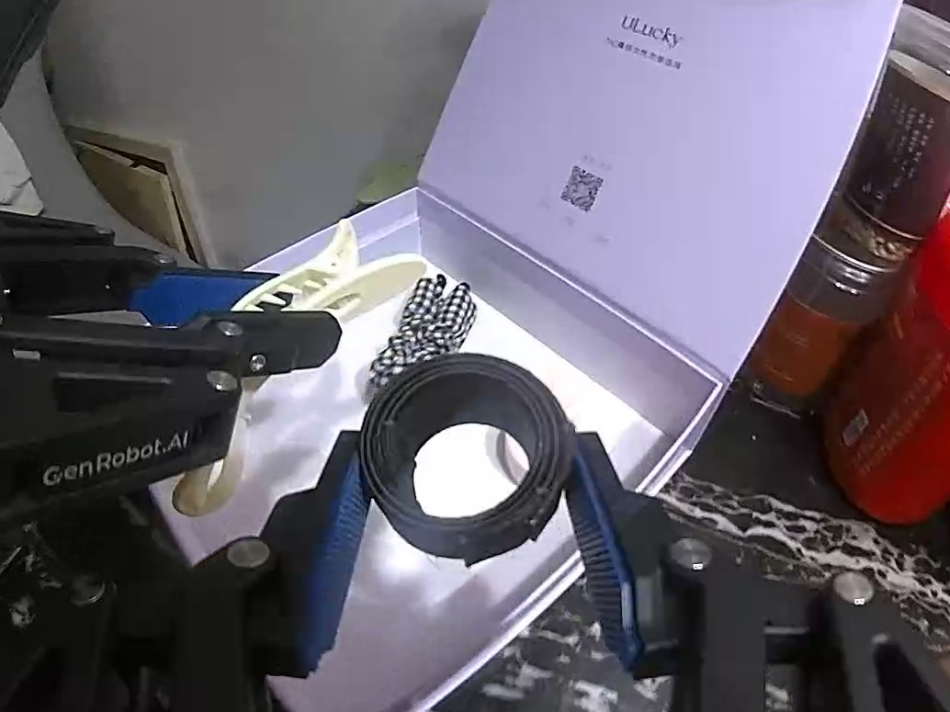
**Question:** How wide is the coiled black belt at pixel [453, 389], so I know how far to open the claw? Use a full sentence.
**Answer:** The coiled black belt at pixel [453, 389] measures 1.6 in across.

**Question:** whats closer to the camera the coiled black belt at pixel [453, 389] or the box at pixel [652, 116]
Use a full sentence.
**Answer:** Checking the coiled black belt at pixel [453, 389] against the box at pixel [652, 116], the one with less depth is the coiled black belt.

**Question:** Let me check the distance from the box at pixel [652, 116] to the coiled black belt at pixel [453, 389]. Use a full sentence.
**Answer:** The Euclidean distance from the box at pixel [652, 116] to the coiled black belt at pixel [453, 389] measures 7.6 in.

